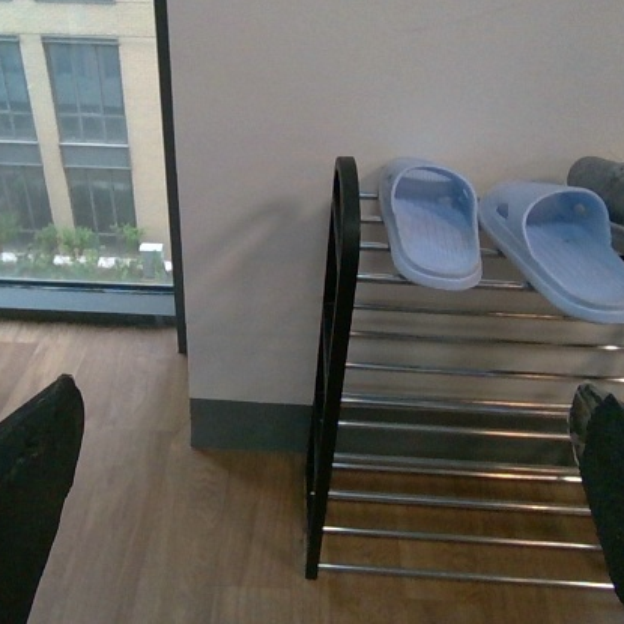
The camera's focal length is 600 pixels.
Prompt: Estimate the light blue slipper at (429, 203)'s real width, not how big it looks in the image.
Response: 85 mm.

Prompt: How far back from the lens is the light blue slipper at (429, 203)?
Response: 604 mm.

